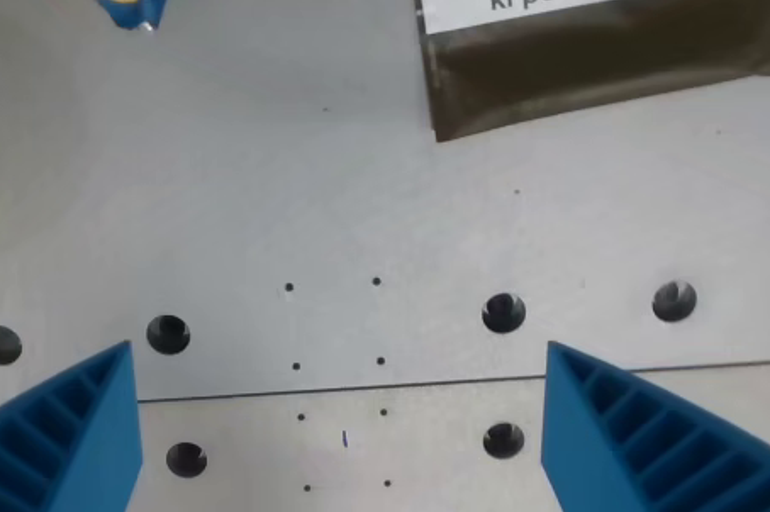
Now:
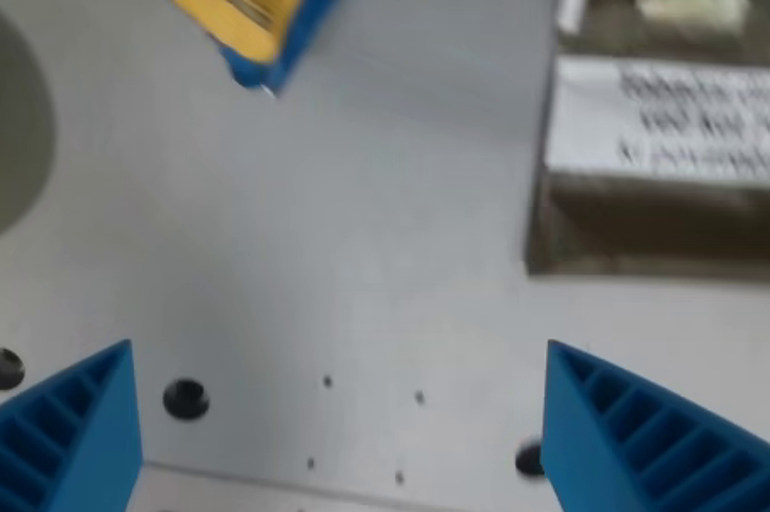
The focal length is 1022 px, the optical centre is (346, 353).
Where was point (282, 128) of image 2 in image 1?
[179, 61]
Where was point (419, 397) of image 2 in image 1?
[376, 281]
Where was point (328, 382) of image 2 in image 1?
[290, 288]
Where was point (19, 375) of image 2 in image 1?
[18, 349]
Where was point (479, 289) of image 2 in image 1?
[401, 165]
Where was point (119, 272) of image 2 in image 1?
[76, 231]
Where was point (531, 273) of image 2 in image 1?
[441, 139]
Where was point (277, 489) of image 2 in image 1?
[273, 398]
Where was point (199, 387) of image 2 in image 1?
[180, 322]
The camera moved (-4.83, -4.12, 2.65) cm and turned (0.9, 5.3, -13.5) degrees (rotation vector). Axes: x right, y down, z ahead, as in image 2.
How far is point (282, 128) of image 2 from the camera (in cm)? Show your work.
Same point in image 1: (179, 61)
Lens distortion: small
With the camera's turn undone = (179, 61) rotated by (-0.9, -5.3, 13.5) degrees = (155, 31)
Parallax in x = 155 - 282 = -127 px
Pixels from centre = 155 - 346 = -191 px
Depth = (focal length × move right - pixels from centre × move ahead) / parallax = (1022 × (-4.83) - (-191) × 2.65) / (-127) = (-4936.26 - (-506.15)) / (-127) = -4430.11 / (-127) = 34.9 cm
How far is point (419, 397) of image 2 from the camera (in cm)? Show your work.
Same point in image 1: (376, 281)
Lens distortion: small
With the camera's turn undone = (376, 281) rotated by (-0.9, -5.3, 13.5) degrees = (296, 295)
Parallax in x = 296 - 419 = -123 px
Pixels from centre = 296 - 346 = -50 px
Depth = (focal length × move right - pixels from centre × move ahead) / parallax = (1022 × (-4.83) - (-50) × 2.65) / (-123) = (-4936.26 - (-132.5)) / (-123) = -4803.76 / (-123) = 39.1 cm
